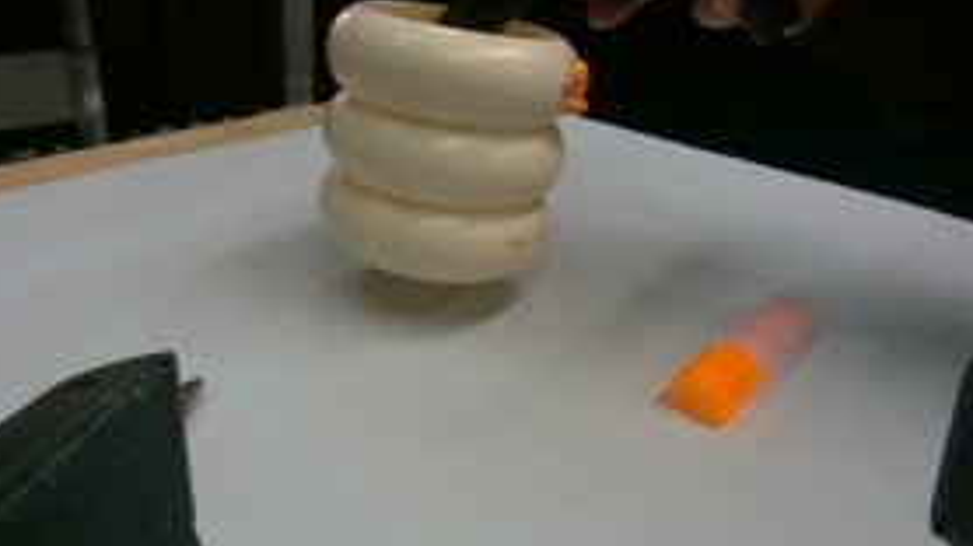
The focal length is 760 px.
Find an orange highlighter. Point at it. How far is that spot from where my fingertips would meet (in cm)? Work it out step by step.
Where the fingertips would meet: at (554, 404), depth ≈ 11.4 cm
Orange highlighter: at (715, 386), depth ≈ 29.3 cm
Forward = object depth - fingertip depth = 29.3 - 11.4 = 17.9 cm
Right of the fingertips ≈ 7.7 cm
Down from the fingertips ≈ 0.5 cm
Total distance = √(forward² + right² + down²) = √(17.9² + 7.7² + 0.5²) = 19.5 cm
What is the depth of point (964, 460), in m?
0.081
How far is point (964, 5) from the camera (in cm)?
29.0
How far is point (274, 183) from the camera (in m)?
0.467
